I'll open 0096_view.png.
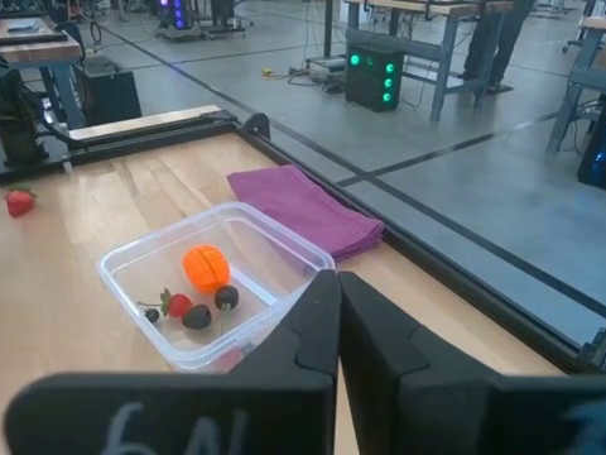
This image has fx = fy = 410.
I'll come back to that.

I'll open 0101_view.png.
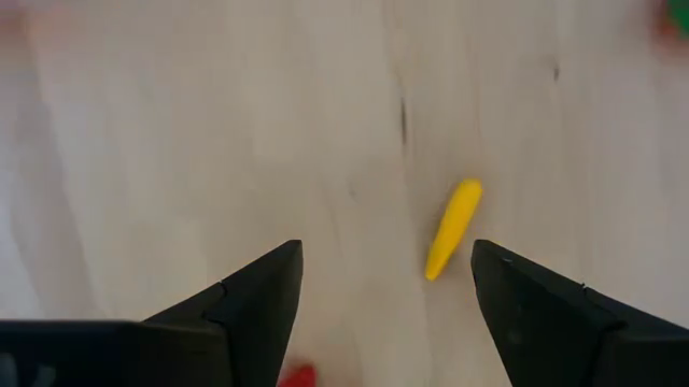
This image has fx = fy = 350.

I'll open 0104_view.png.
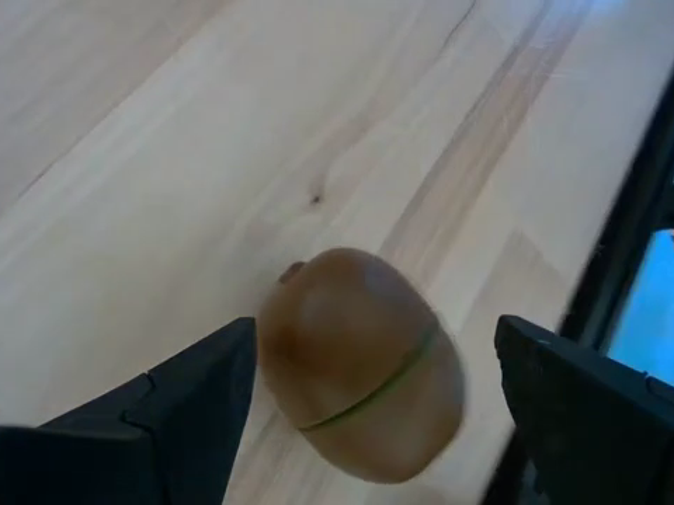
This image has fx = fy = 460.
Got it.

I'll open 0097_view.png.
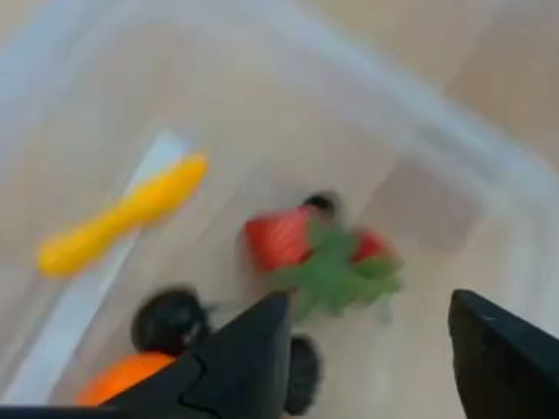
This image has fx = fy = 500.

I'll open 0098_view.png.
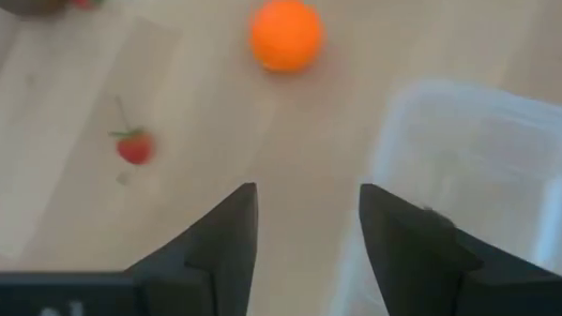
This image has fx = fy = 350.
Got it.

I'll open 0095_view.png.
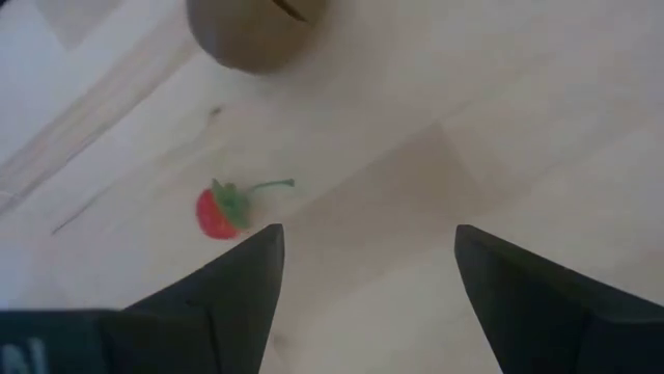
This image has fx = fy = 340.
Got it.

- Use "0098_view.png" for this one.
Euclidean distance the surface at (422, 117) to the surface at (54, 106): 0.3 m
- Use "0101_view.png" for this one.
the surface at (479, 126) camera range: 0.2 m
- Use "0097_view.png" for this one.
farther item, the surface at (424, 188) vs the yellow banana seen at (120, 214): The surface at (424, 188)
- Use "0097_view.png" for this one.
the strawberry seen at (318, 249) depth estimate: 0.2 m
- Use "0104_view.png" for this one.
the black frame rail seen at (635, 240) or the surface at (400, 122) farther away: The black frame rail seen at (635, 240)
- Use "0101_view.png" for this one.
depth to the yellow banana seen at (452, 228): 0.2 m
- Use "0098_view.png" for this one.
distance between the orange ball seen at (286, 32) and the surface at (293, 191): 0.1 m
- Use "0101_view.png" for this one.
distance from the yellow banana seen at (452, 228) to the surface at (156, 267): 0.2 m
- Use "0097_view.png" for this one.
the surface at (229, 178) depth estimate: 0.2 m
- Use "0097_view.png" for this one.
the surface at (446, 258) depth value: 0.2 m
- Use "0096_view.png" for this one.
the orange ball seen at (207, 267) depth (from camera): 0.4 m
